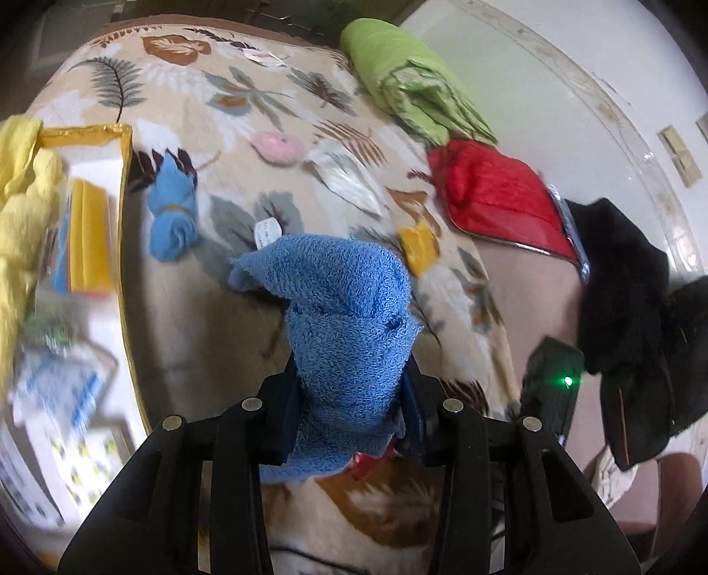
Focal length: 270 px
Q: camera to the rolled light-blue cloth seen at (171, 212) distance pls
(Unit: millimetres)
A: Approx. 143mm.
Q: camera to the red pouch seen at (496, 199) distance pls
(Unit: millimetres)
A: Approx. 408mm.
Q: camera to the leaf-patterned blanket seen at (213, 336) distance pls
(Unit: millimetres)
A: Approx. 169mm.
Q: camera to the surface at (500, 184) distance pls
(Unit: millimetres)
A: Approx. 412mm.
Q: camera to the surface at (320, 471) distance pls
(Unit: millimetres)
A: Approx. 102mm.
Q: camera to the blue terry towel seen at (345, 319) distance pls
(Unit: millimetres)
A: Approx. 93mm.
